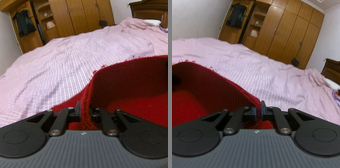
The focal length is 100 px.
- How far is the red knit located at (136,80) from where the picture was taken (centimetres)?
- About 17.0cm
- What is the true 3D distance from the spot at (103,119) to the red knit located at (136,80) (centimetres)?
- About 12.9cm
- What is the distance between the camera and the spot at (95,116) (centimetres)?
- About 9.9cm
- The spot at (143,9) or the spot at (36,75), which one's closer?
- The spot at (36,75)
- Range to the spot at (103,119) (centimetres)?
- About 8.1cm
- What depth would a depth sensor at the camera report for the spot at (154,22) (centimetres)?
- About 78.8cm
